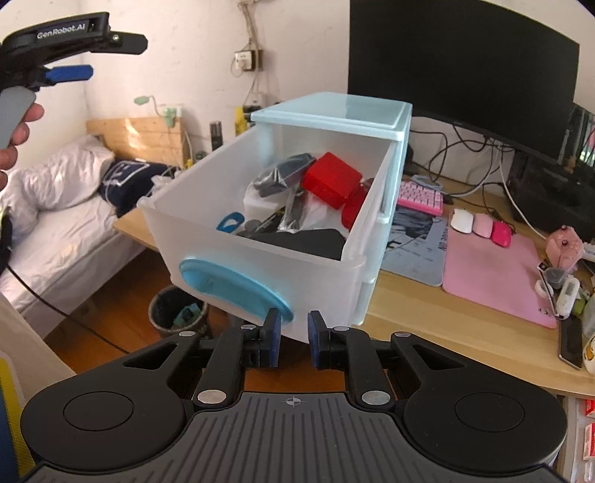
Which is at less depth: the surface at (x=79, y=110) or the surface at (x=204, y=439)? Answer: the surface at (x=204, y=439)
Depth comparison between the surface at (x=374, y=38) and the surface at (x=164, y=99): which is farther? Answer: the surface at (x=164, y=99)
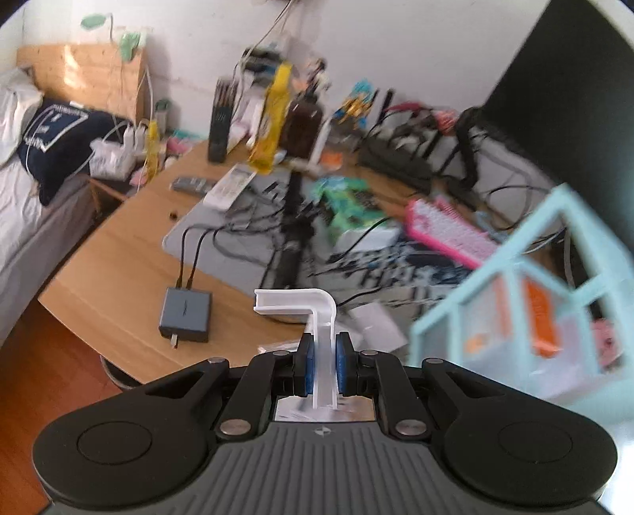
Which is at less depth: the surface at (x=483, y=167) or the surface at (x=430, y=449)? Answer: the surface at (x=430, y=449)
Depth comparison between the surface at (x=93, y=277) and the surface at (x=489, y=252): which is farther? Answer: the surface at (x=489, y=252)
